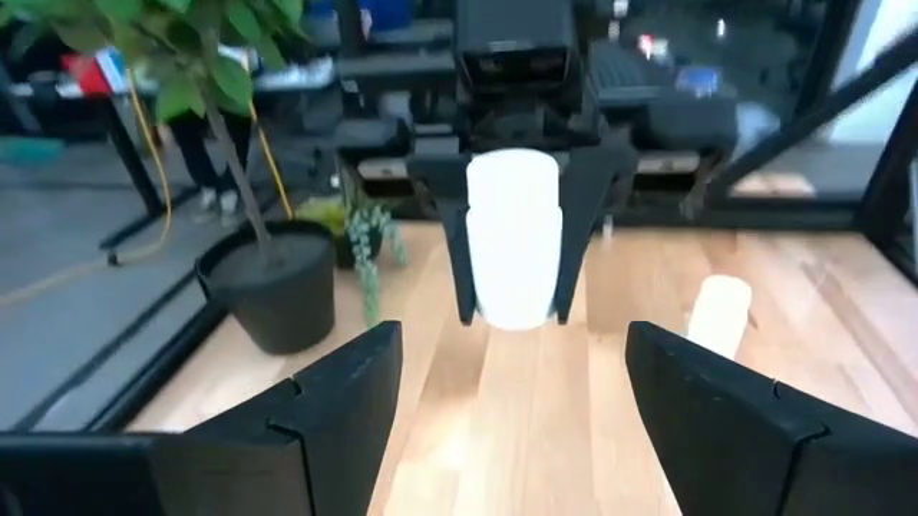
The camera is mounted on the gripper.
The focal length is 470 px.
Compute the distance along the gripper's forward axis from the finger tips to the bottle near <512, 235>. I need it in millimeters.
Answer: Around 72 mm forward.
